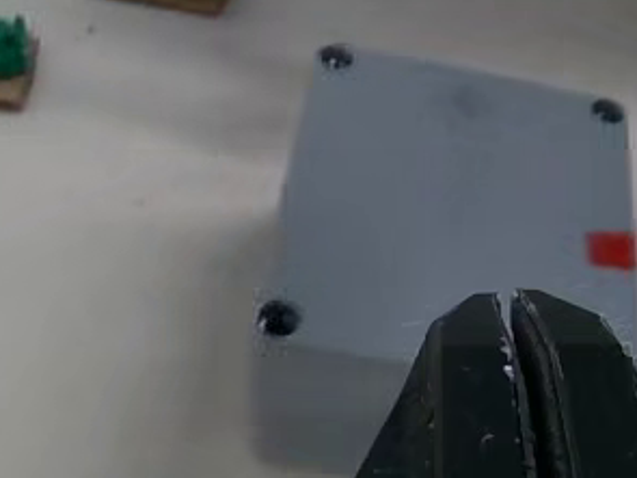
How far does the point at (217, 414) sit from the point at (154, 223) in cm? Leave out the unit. 5.8
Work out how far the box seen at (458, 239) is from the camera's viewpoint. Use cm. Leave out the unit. 16.9
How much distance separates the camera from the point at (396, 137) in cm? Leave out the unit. 18.4
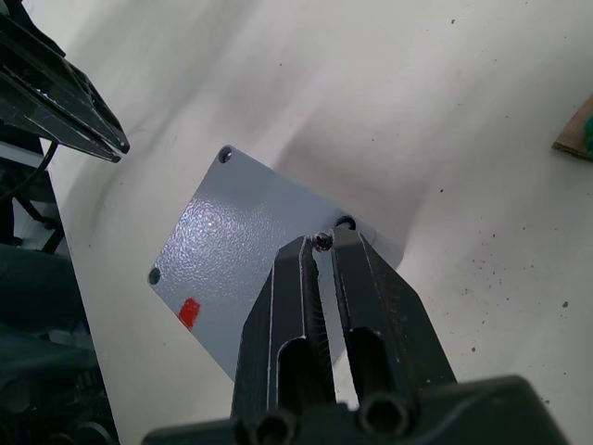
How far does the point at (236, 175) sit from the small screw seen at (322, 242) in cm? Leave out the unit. 5.1
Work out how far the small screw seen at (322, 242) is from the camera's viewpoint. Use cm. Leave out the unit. 12.4
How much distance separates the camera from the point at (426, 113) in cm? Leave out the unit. 18.2
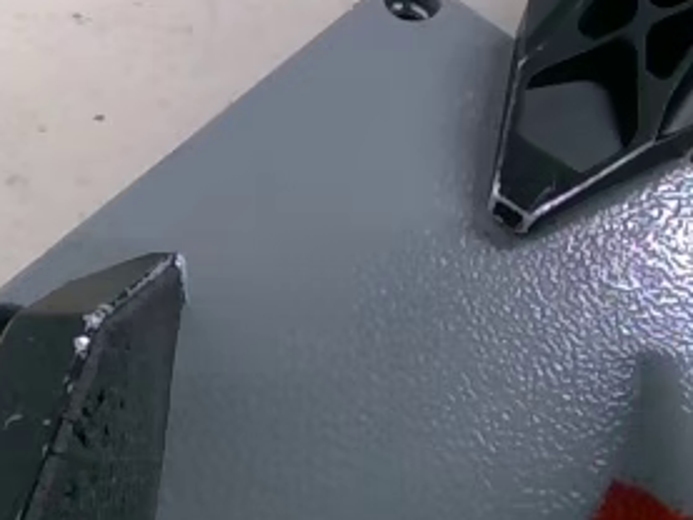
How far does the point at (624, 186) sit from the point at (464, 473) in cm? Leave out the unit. 4.0
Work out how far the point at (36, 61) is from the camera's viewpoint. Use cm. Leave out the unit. 20.0
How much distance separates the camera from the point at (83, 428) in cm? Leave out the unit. 6.9
